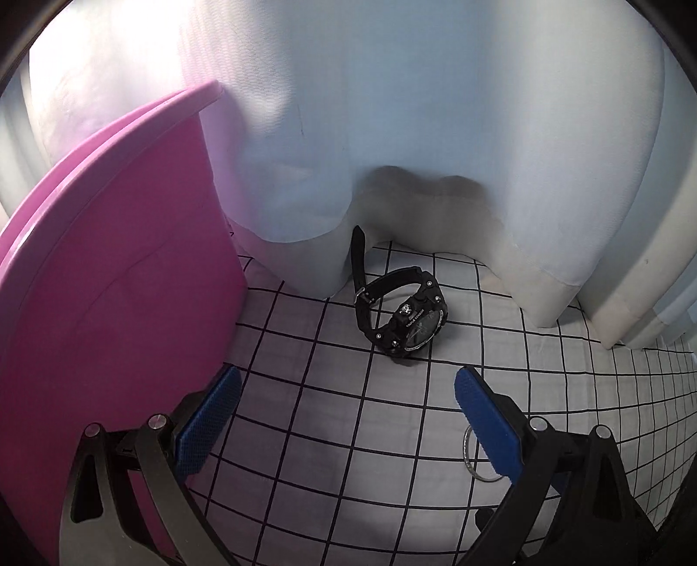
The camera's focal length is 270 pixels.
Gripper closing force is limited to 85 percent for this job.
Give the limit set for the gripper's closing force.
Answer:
85 percent
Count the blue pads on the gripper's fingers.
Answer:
Two
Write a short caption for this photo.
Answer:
Gripper approaching a black watch on a grid cloth
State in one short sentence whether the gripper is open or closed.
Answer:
The gripper is open.
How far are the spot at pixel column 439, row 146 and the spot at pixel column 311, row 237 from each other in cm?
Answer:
around 12.9 cm
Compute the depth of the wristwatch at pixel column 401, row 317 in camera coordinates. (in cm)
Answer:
around 17.0 cm
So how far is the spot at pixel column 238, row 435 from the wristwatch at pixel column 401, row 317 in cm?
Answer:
around 15.1 cm
